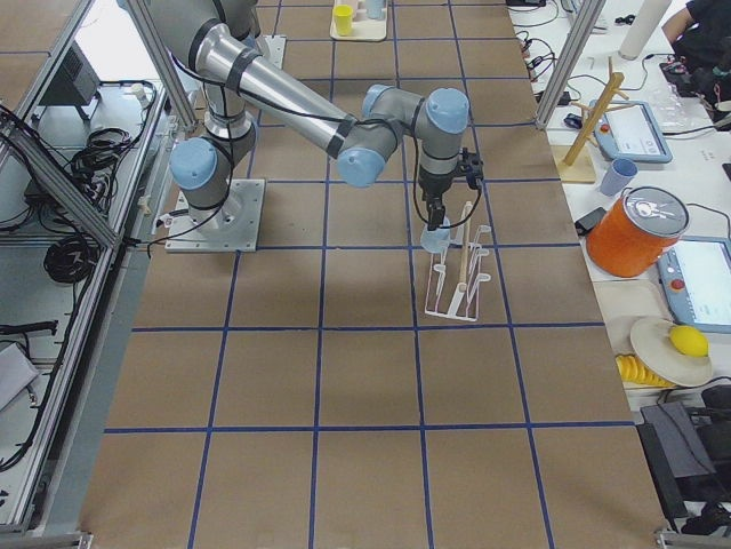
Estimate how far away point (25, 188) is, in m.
2.107
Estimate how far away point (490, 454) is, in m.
0.915
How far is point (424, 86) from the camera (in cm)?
151.0
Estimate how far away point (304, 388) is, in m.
0.989
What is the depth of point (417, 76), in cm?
155.2
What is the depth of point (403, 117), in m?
0.768
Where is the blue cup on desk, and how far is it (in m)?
(621, 170), 1.307 m
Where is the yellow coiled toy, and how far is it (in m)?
(631, 370), 1.041 m
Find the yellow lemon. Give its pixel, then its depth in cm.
(692, 342), 103.4 cm
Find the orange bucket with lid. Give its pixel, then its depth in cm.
(628, 233), 107.8 cm
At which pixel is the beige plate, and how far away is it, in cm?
(653, 347), 107.1 cm
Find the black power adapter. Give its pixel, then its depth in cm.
(580, 227), 126.0 cm
